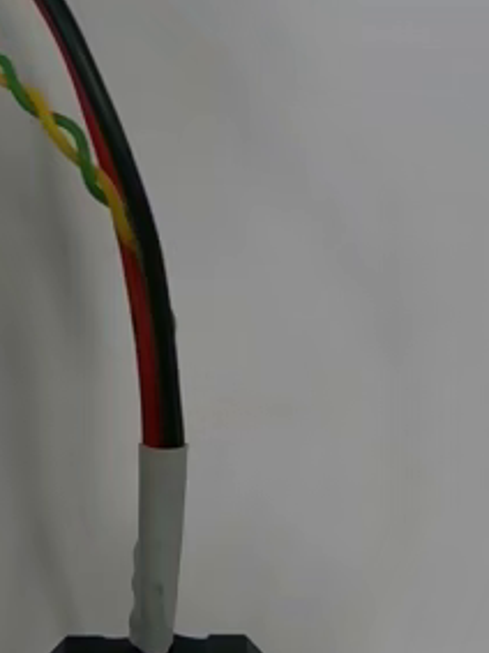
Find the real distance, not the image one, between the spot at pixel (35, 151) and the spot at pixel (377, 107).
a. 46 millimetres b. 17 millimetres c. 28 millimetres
a.
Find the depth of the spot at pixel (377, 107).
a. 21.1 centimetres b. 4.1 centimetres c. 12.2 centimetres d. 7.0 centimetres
c.
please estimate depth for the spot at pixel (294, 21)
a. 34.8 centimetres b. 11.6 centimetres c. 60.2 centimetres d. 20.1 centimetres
b.
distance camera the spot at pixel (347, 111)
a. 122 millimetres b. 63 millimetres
a.
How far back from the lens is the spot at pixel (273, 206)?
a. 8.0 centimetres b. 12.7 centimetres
b.
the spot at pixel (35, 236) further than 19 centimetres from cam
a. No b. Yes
a.
